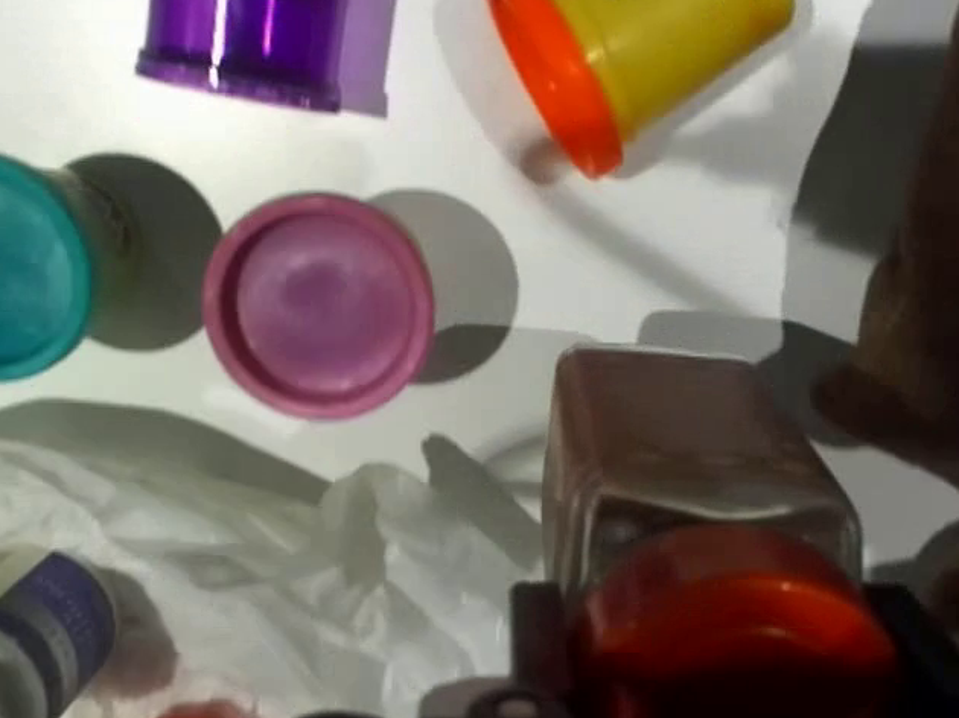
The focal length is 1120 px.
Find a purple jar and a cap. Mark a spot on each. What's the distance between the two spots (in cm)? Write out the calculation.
Purple jar: pixel (244, 17), depth ≈ 24.0 cm
Cap: pixel (318, 309), depth ≈ 25.0 cm
Gap across the image ≈ 6.3 cm
Depth gap = 25.0 − 24.0 = 1.0 cm
Straight-line distance = √(gap across the image² + depth gap²) = √(6.3² + 1.0²) = 6.4 cm
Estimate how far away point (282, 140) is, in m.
0.286
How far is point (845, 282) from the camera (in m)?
0.295
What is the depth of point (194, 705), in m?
0.323
